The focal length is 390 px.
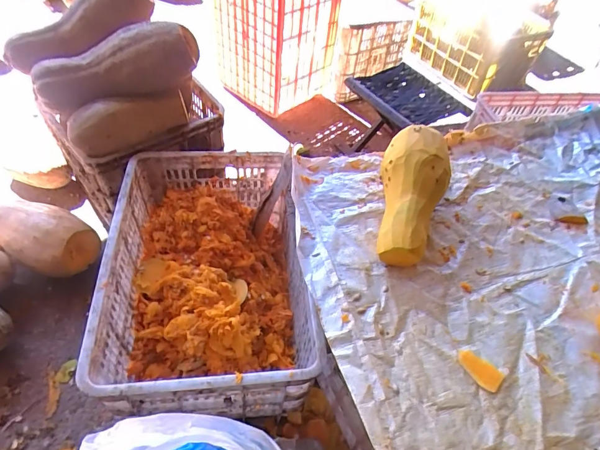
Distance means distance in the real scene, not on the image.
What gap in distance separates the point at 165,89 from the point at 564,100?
3.984ft

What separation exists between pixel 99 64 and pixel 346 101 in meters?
1.046

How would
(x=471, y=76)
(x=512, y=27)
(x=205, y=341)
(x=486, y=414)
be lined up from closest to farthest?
(x=486, y=414) → (x=205, y=341) → (x=512, y=27) → (x=471, y=76)

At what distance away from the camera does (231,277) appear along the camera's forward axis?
2.957 feet

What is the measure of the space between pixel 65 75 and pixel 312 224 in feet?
2.217

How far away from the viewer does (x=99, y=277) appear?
654 millimetres

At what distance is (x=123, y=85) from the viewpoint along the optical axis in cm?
89.1

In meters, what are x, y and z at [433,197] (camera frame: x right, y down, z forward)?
(0.222, -0.046, 0.644)

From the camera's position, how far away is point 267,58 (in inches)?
56.47

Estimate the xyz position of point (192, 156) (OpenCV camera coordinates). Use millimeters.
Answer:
(-252, -160, 915)

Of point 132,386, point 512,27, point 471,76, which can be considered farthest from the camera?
point 471,76

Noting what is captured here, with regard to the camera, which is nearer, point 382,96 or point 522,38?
point 382,96

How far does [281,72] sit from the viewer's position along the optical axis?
147.3cm

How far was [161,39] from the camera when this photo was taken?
87.7cm

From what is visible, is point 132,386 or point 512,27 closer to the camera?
point 132,386

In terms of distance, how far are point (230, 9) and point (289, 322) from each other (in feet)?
3.893

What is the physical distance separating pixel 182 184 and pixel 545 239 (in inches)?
31.46

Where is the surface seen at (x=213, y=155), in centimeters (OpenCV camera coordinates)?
(-20.3, -16.5, 91.6)

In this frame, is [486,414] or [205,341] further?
[205,341]

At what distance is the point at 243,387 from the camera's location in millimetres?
599

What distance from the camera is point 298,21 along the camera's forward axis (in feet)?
4.641

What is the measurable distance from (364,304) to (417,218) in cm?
16.1

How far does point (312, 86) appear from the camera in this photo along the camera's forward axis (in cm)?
162.9
